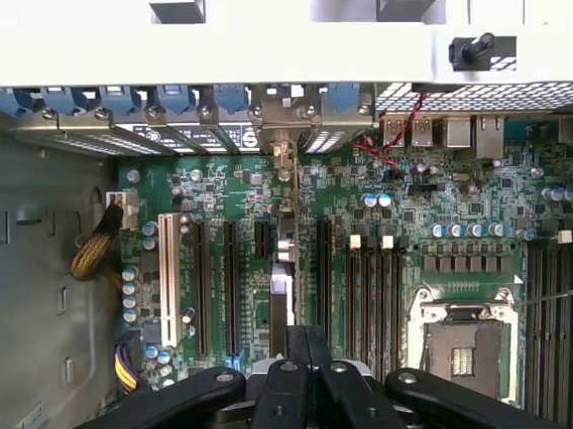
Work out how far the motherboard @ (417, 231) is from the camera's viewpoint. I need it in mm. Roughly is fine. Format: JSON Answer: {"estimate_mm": 268}
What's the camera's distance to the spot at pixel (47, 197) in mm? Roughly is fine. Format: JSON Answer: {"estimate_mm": 192}
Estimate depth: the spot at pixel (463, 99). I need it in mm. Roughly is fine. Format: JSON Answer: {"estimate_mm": 196}
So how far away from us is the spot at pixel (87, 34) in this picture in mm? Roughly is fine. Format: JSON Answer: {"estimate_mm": 107}
